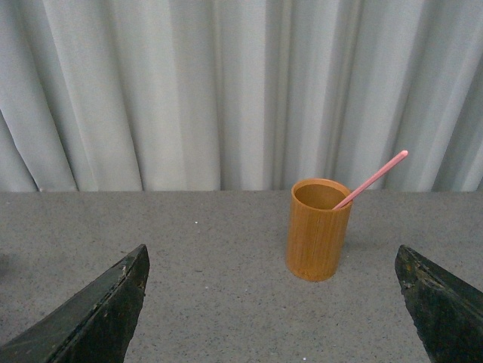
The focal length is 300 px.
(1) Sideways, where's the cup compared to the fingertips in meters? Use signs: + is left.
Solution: -0.089
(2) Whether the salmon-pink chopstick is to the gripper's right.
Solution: Yep
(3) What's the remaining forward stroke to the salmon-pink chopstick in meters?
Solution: 0.223
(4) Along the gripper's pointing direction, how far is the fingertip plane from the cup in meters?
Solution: 0.231
